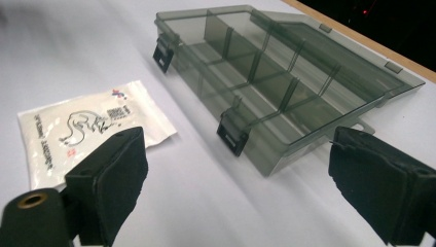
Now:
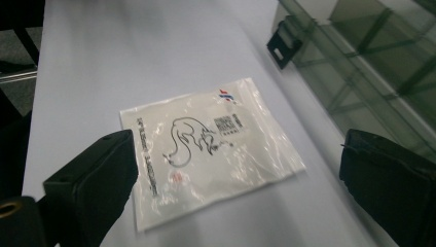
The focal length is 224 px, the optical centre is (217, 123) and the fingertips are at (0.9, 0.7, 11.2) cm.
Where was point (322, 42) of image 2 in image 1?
[189, 56]
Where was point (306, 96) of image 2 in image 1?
[185, 90]
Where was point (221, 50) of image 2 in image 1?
[115, 63]
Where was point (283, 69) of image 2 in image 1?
[166, 73]
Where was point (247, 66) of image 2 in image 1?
[136, 72]
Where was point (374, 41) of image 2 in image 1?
[230, 51]
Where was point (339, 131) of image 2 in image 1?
[208, 110]
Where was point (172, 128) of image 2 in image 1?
[68, 119]
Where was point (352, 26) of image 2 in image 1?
[218, 43]
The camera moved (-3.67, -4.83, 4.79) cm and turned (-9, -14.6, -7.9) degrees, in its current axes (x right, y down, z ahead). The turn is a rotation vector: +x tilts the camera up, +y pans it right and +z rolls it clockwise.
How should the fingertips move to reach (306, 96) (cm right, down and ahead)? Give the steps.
Match in image 1: (185, 90)
Lens distortion: small
Corrected for the turn = (185, 90) rotated by (9, 14.6, 7.9) degrees = (250, 53)
Shift in x = 250 − 306 = -56 px
Pixels from centre = 250 − 217 = 33 px
Depth = (focal length × move right − pixels from centre × move ahead) / shift = (224 × (-3.67) − 33 × 4.79) / (-56) = (-822.08 − 158.07) / (-56) = -980.15 / (-56) = 17.5 cm
Right of the camera = (x − centre x) × depth / focal length = (306 − 217) × 17.5 / 224 = 7.0 cm
Down from the camera = (y − centre y) × depth / focal length = (96 − 123) × 17.5 / 224 = -2.1 cm
From the fingertips = (right, down, depth) − fingertips = (7.0, -2.1, 17.5) − (0.9, 0.7, 11.2) = (6.1, -2.8, 6.3) cm
If I closed now, would that point be between the fingertips? no
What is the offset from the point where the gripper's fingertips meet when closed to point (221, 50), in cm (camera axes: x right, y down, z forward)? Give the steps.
Match in image 1: (115, 63)
Lens distortion: small
Corrected for the turn = (115, 63) rotated by (9, 14.6, 7.9) degrees = (185, 20)
Shift in x = 185 − 221 = -36 px
Pixels from centre = 185 − 217 = -32 px
Depth = (focal length × move right − pixels from centre × move ahead) / shift = (224 × (-3.67) − (-32) × 4.79) / (-36) = (-822.08 − (-153.28)) / (-36) = -668.8 / (-36) = 18.6 cm
Right of the camera = (x − centre x) × depth / focal length = (221 − 217) × 18.6 / 224 = 0.3 cm
Down from the camera = (y − centre y) × depth / focal length = (50 − 123) × 18.6 / 224 = -6.1 cm
From the fingertips = (right, down, depth) − fingertips = (0.3, -6.1, 18.6) − (0.9, 0.7, 11.2) = (-0.6, -6.8, 7.4) cm
If I closed now, would that point be between the fingertips? no
